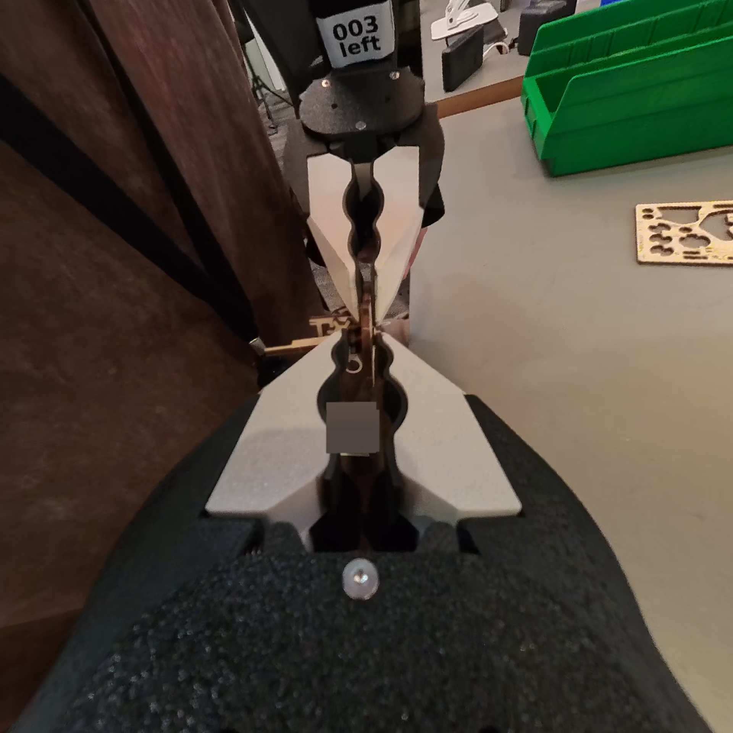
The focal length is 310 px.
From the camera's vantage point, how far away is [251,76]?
134.93 inches

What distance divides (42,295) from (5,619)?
112 millimetres

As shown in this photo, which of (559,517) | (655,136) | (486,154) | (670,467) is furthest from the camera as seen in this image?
(486,154)

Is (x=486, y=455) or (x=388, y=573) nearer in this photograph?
(x=388, y=573)

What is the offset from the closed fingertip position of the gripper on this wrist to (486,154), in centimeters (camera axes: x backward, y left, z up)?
(-31.6, -18.4, 30.8)

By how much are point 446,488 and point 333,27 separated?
0.226 metres

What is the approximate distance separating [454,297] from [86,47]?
29.4 centimetres

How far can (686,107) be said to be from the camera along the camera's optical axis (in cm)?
31.5

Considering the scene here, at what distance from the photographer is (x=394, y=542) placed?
213mm

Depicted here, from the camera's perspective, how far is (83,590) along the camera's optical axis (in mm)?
122

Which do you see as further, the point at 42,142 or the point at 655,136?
the point at 655,136

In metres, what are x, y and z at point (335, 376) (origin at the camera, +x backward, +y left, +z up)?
(-0.103, 0.010, -0.004)

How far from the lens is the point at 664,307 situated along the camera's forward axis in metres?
0.256

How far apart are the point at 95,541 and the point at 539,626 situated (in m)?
0.165

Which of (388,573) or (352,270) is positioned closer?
(388,573)

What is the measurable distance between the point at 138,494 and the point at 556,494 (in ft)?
0.575

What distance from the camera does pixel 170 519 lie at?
0.062 meters

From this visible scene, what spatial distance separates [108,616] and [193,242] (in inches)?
7.00

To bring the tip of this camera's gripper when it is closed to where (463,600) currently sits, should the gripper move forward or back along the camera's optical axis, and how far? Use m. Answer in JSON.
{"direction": "back", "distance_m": 0.105}

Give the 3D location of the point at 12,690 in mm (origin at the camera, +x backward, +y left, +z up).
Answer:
(-106, 122, -112)

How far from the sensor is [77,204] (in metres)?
0.128

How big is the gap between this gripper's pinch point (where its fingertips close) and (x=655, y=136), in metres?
0.441

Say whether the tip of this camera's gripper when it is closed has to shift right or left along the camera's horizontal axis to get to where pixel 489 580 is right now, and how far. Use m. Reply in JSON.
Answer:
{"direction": "right", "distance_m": 0.021}

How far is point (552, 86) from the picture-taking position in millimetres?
456

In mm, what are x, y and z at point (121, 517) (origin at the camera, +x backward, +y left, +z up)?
(-140, 111, -68)

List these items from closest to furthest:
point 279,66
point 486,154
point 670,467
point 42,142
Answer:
point 42,142, point 670,467, point 486,154, point 279,66

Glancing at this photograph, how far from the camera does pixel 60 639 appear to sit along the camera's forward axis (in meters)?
0.116
